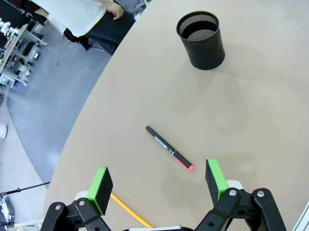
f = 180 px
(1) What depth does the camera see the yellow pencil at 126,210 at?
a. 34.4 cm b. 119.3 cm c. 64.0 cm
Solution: a
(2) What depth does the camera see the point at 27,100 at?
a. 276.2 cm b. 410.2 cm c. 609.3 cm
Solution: a
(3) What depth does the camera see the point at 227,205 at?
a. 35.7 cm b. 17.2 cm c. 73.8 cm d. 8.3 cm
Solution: d
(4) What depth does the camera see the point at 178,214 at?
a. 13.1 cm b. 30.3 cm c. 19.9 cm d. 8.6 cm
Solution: b
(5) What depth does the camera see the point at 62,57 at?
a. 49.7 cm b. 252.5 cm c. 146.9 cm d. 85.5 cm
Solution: b
